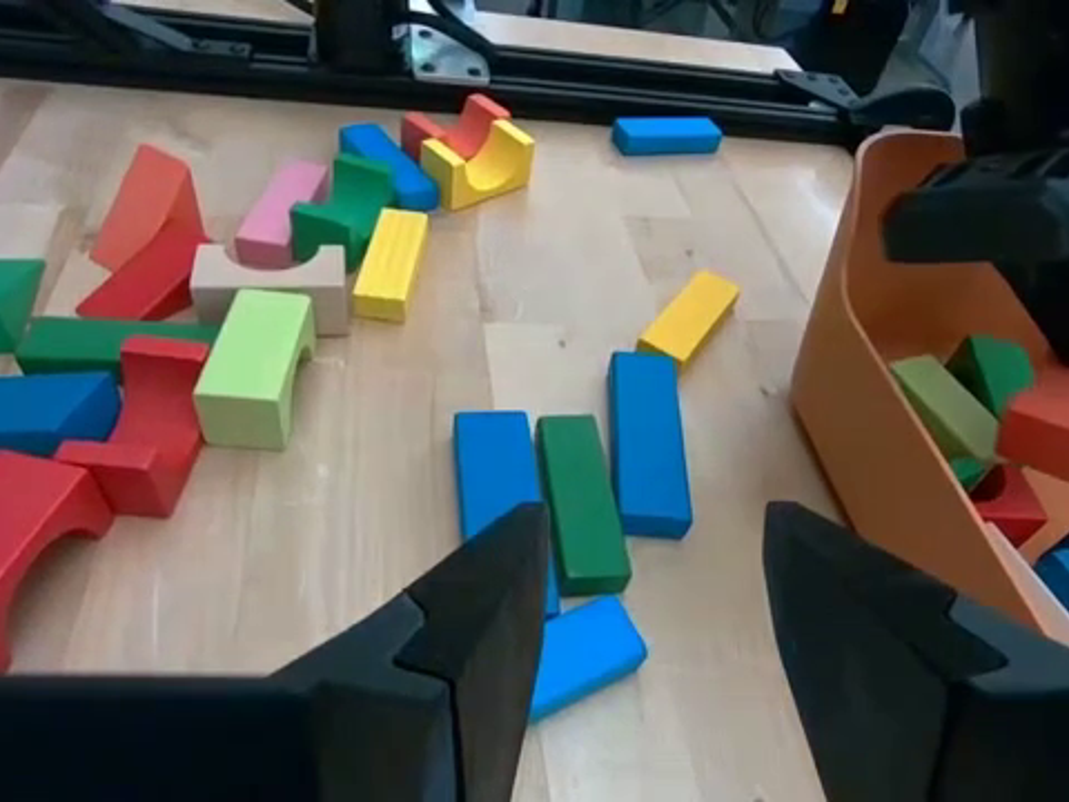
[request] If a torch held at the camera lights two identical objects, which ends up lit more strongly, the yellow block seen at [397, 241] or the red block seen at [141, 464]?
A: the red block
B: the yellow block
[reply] A: the red block
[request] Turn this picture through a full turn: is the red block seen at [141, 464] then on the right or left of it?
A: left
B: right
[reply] A: left
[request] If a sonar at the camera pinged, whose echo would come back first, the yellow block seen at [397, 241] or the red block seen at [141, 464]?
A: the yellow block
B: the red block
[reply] B: the red block
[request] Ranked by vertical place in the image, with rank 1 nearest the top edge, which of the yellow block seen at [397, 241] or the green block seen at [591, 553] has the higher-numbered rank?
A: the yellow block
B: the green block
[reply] B: the green block
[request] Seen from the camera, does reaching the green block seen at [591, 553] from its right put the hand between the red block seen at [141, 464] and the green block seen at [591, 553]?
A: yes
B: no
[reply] B: no
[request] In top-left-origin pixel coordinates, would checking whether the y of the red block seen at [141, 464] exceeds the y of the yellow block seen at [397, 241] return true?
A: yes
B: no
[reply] A: yes
